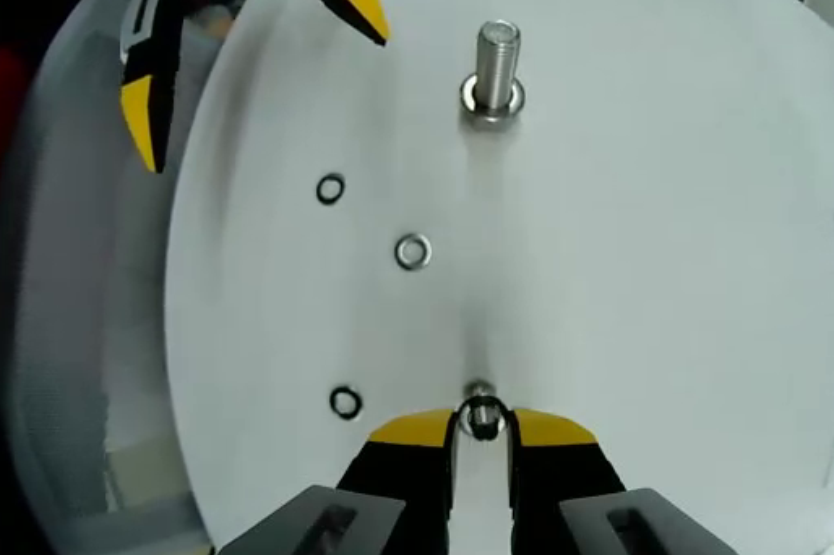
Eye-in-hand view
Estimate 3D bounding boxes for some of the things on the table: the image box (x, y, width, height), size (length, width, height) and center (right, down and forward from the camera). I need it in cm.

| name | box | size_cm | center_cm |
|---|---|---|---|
| silver metal bolt | [461, 19, 63, 109] | [3.4, 2.6, 6.8] | [3.6, -9.7, 15.0] |

